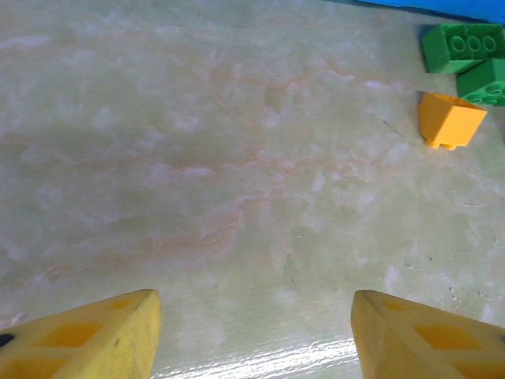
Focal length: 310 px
fingertips past the orange lego located at column 450, row 120 after moving the gripper 10 centimetres forward? Yes or no?
no
State which side of the image the green lego located at column 454, row 47 should be moved toward to align with the gripper.
left
Which way — left or right — should the gripper slide to line up with the orange lego located at column 450, row 120?
right
To get the orange lego located at column 450, row 120 onto the green lego located at column 454, row 47, is the required image direction down or up?
up
Will moving the gripper forward by 9.1 centimetres overshoot the green lego located at column 454, row 47 at the fingertips? Yes or no?
no
